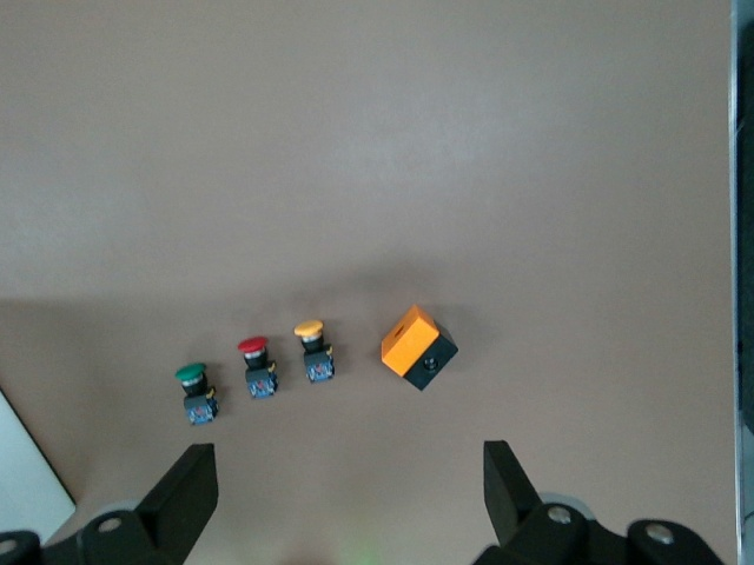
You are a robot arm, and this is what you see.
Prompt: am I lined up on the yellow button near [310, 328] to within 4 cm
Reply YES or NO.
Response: NO

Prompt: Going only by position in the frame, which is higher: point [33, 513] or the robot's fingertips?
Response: the robot's fingertips

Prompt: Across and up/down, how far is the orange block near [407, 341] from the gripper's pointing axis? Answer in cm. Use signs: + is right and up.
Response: 4.7, -5.4

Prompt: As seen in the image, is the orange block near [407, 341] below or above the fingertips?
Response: above

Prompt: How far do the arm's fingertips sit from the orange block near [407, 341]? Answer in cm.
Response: 38.8

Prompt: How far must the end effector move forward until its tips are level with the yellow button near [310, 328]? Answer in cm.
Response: 43.0

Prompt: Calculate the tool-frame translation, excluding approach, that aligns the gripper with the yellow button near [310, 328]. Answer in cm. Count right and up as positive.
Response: -7.5, -4.8

